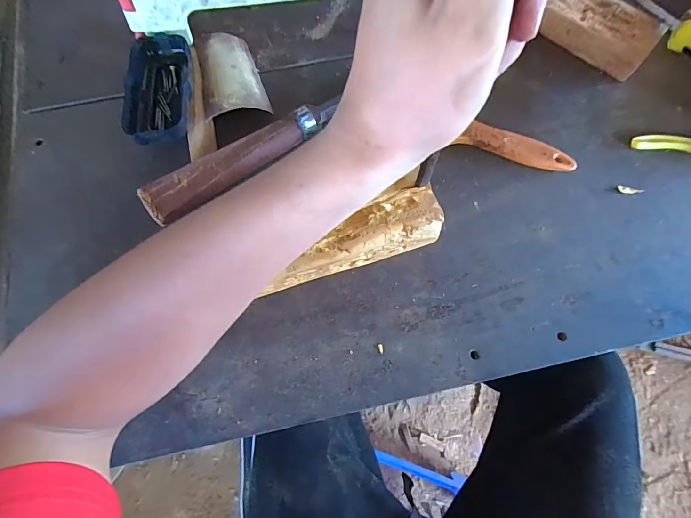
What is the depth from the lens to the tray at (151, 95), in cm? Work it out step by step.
Edge pixels: (161, 32), (153, 142)
Physical size across the line of sight ≈ 10.1 cm
Size in the image = √((161 - 153)² + (142 - 32)²) = 110 px
Focal length ≈ 370 px
Depth = focal length × physical size / size in the image = 370 × 10.1 / 110 = 34.0 cm
